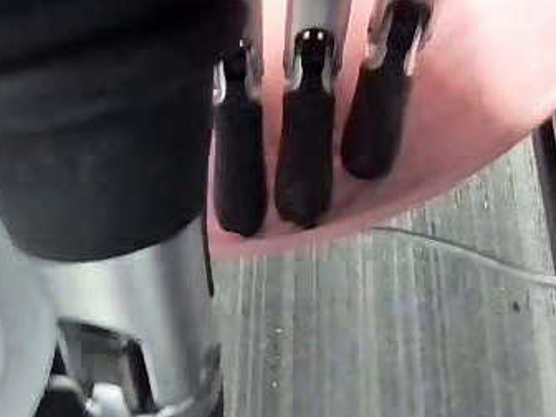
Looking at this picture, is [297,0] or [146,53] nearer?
[146,53]

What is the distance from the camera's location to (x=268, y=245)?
4.88 inches

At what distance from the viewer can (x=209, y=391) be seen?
0.09m

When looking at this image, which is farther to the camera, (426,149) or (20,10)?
(426,149)

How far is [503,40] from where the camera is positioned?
5.65 inches

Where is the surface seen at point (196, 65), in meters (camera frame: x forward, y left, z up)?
(0.058, 0.010, 0.017)

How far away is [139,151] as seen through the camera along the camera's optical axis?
0.06 meters

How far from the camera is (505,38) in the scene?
0.14 metres

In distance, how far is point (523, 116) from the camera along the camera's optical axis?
0.13 metres

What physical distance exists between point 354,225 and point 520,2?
0.262 feet

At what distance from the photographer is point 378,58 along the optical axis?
0.358 ft

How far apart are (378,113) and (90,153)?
0.239ft

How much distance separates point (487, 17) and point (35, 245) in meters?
0.14

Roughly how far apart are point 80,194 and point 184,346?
32 mm

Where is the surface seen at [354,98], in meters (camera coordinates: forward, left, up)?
(0.117, -0.017, 0.025)

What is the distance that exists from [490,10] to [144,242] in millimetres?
126

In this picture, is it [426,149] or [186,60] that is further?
[426,149]

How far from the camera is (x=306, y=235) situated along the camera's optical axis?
122mm

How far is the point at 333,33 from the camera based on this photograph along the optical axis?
4.14 inches

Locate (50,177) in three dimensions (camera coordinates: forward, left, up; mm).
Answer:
(59, 28, 4)
